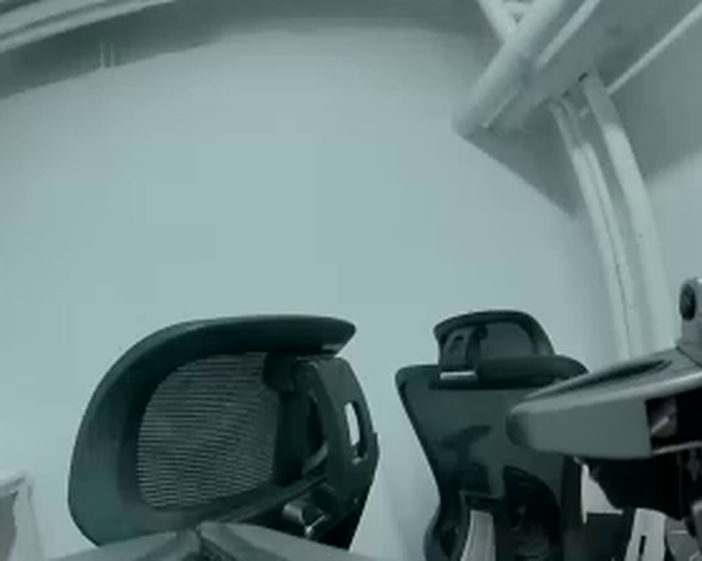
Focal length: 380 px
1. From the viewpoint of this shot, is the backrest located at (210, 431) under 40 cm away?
yep
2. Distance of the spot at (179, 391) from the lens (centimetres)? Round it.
23 cm
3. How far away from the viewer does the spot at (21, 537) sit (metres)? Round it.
0.82 m
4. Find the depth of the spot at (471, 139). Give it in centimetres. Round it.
183 cm
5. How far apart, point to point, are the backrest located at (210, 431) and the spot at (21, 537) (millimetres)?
1458 mm
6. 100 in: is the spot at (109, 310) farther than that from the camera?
nope
